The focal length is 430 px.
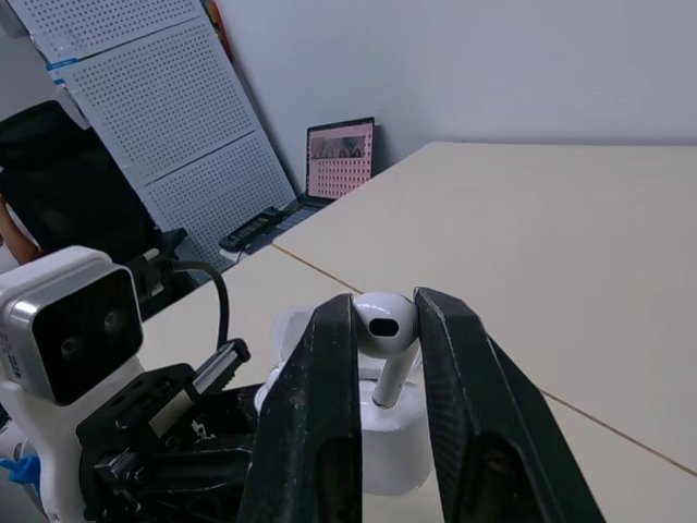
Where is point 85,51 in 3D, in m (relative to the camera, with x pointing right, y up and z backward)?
(-0.709, 0.574, -1.128)

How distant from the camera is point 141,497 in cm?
13.3

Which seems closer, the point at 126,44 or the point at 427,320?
the point at 427,320

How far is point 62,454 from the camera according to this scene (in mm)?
146

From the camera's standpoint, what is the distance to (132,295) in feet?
0.545

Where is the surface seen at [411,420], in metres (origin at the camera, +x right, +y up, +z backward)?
(0.016, -0.040, -0.109)

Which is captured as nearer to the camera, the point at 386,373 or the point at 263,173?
the point at 386,373

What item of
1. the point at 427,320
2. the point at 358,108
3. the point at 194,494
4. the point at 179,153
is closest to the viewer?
the point at 427,320

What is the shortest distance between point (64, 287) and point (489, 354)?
14.1 centimetres

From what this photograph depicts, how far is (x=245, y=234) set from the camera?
3.782 ft

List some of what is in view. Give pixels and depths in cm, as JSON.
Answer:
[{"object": "pegboard", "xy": [153, 120], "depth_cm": 124.1}]

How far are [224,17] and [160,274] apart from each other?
1.331 metres

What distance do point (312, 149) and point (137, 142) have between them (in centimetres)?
52.4

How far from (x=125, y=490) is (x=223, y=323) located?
0.420ft

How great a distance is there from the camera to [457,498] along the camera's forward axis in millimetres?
65

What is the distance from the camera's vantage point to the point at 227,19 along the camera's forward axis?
1.252 m

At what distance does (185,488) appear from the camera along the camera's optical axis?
0.410ft

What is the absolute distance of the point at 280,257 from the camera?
66.1cm
